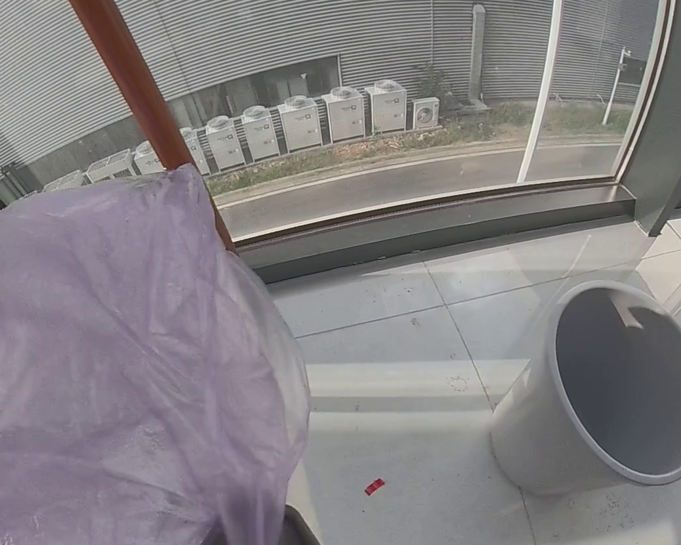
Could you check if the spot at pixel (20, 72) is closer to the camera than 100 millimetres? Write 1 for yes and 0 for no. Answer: 0
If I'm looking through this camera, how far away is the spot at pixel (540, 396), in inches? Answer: 12.9 inches.
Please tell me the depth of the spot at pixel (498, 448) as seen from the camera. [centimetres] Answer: 44.4 centimetres.
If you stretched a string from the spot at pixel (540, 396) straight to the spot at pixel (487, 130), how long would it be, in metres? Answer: 0.513 metres.
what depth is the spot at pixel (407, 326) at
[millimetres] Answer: 616 millimetres.
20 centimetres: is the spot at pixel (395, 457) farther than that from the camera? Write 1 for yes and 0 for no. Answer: 1
